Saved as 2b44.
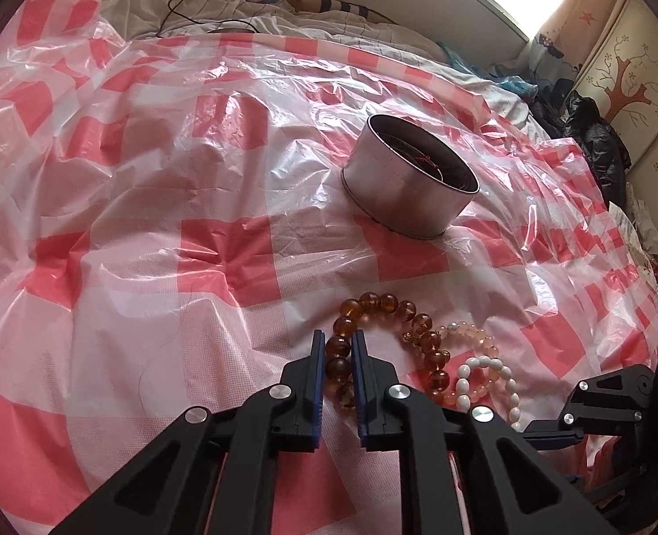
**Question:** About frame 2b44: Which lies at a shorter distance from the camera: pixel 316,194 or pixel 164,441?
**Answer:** pixel 164,441

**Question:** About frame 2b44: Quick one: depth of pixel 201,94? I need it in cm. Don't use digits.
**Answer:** seventeen centimetres

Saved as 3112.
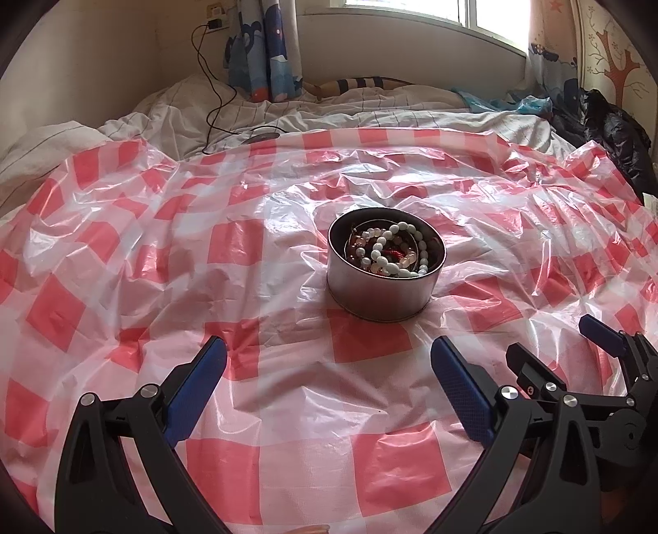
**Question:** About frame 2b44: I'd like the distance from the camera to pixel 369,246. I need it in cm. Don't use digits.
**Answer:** sixteen centimetres

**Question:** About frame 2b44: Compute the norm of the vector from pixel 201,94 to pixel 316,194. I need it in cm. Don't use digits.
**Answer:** thirteen centimetres

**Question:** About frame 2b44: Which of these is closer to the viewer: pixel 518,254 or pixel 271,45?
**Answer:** pixel 518,254

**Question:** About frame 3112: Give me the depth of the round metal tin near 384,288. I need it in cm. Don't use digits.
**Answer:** seventeen centimetres

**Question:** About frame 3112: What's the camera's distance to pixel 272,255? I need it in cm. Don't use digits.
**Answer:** twenty-four centimetres

